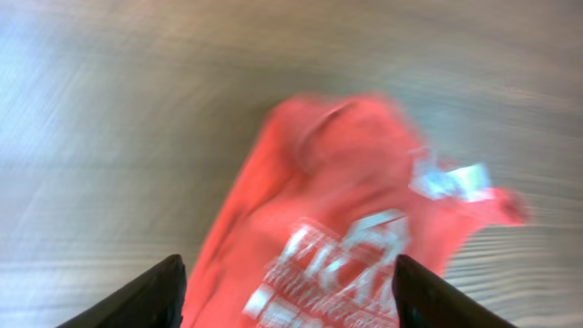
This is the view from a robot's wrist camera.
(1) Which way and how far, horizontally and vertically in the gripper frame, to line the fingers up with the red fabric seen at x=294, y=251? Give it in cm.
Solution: 0.2 centimetres to the right; 6.2 centimetres down
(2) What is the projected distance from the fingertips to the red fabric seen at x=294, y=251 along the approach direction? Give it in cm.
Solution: roughly 7.6 centimetres
